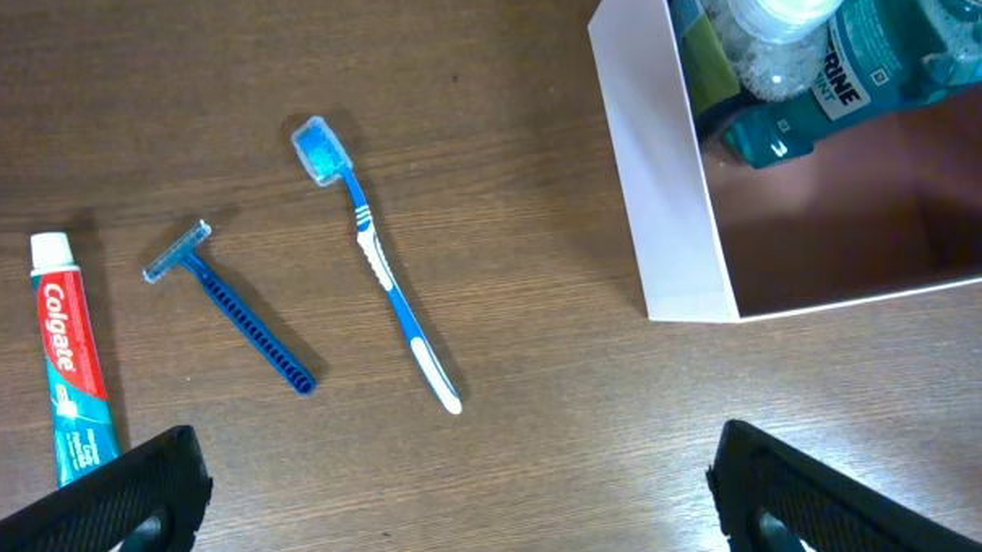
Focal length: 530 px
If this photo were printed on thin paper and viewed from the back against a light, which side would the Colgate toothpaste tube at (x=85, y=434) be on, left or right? right
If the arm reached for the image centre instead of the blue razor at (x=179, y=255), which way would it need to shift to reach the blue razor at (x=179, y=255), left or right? left
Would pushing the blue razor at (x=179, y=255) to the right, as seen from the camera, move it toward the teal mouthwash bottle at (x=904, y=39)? yes
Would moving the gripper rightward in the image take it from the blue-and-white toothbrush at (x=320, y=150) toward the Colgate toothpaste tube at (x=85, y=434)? no
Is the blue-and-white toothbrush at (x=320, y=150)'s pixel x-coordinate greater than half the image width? no
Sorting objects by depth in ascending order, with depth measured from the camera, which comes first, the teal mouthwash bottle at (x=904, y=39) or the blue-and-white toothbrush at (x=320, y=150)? the teal mouthwash bottle
